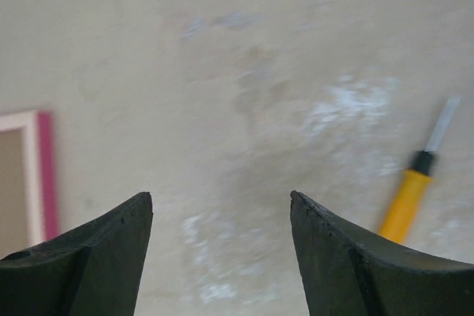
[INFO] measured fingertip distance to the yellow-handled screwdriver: 15.1 cm
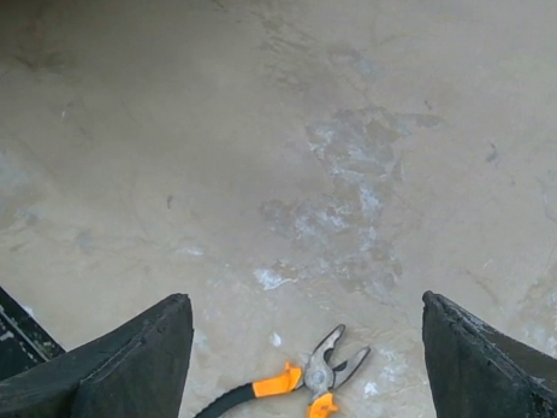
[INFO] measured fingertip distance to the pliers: 23.2 cm
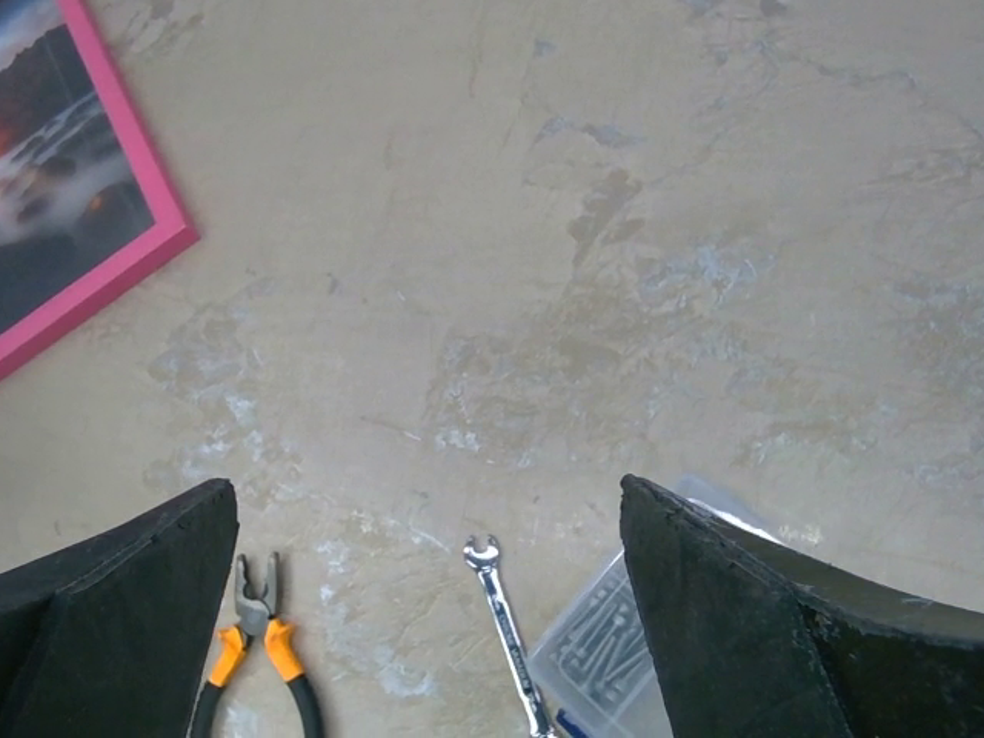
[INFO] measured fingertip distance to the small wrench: 26.3 cm
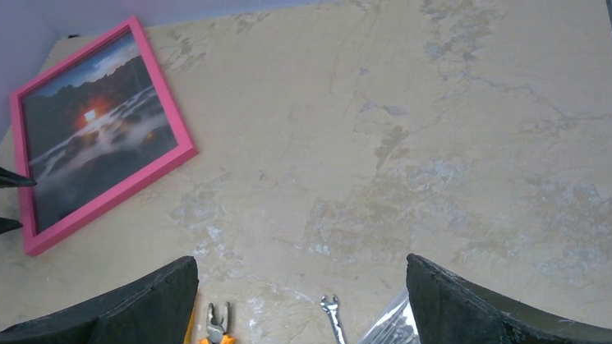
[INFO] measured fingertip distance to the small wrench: 30.3 cm
